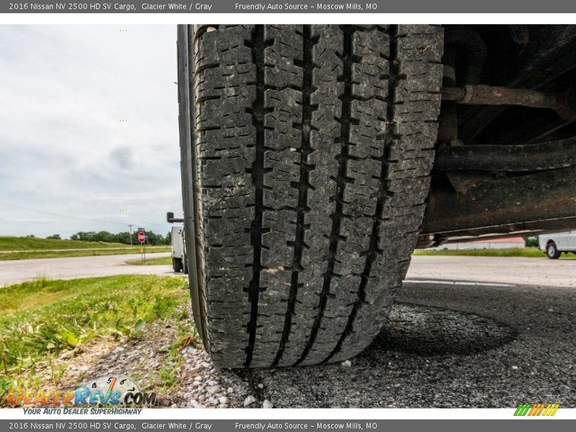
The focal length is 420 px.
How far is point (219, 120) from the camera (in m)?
0.421
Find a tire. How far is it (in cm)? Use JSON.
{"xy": [306, 183], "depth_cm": 44.3}
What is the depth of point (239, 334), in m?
0.504
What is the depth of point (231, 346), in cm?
51.7
